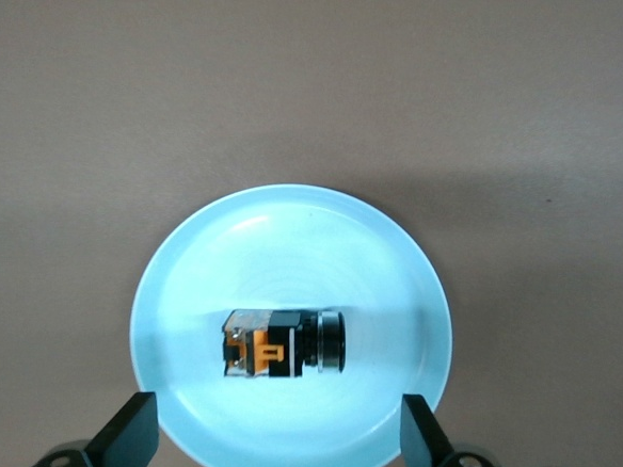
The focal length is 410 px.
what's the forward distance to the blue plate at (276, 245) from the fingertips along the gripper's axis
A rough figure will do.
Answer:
0.08 m
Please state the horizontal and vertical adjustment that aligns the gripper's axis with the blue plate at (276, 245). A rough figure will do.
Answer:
0.01 m to the left, 0.06 m up
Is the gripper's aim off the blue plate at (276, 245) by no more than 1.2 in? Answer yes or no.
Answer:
No
